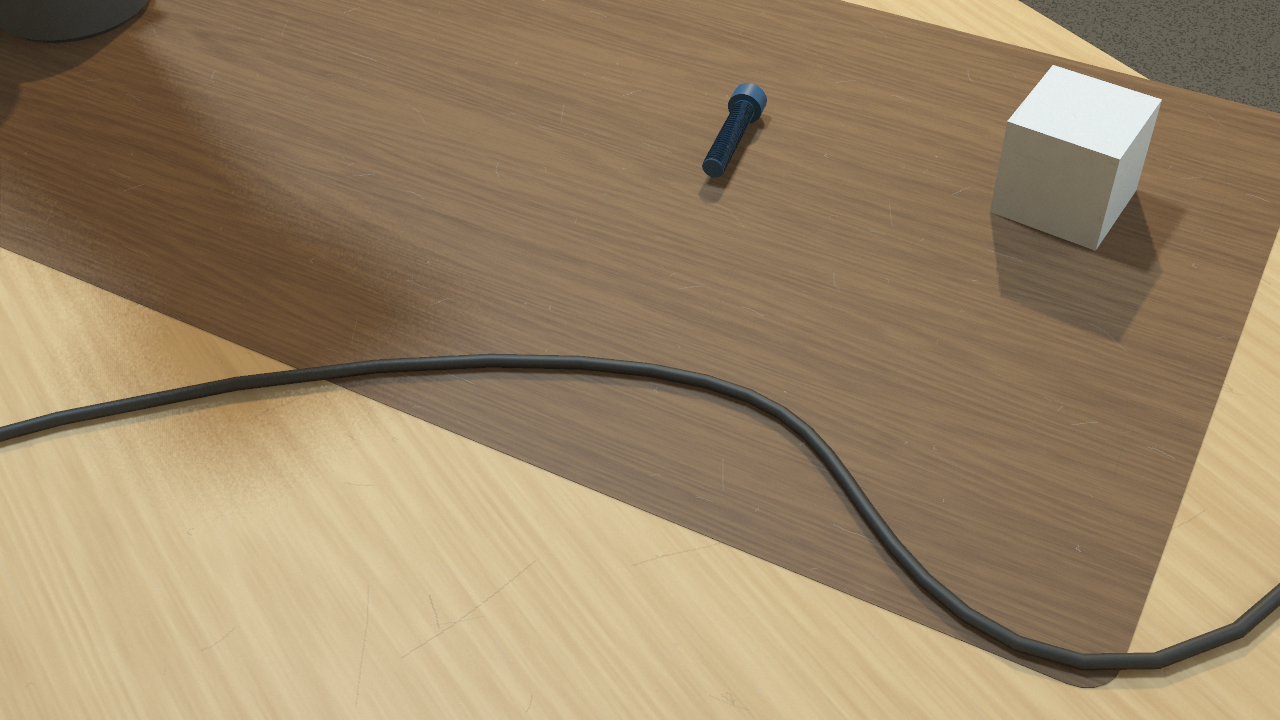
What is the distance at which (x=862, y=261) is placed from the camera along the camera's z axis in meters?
0.584

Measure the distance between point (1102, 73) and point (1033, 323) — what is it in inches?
6.96

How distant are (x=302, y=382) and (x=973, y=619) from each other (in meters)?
0.256

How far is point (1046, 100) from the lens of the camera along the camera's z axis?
22.85 inches

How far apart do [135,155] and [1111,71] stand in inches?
17.46

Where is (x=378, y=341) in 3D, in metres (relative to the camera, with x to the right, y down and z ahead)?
(-0.100, -0.007, 0.557)

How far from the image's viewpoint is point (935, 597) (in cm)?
46.5

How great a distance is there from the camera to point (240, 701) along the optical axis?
447 mm

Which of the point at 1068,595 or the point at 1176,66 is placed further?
the point at 1176,66

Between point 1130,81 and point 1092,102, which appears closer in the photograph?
point 1092,102

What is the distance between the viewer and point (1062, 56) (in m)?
0.683

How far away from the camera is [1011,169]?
584 millimetres

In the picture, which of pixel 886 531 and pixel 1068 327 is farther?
pixel 1068 327

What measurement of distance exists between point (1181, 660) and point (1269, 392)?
0.130 metres

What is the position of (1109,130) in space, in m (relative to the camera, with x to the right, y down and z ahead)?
(0.182, -0.089, 0.566)

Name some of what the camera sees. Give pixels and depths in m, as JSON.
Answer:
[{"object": "bolt", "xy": [734, 127], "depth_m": 0.629}]

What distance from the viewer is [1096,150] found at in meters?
0.557

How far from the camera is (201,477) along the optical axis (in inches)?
20.13
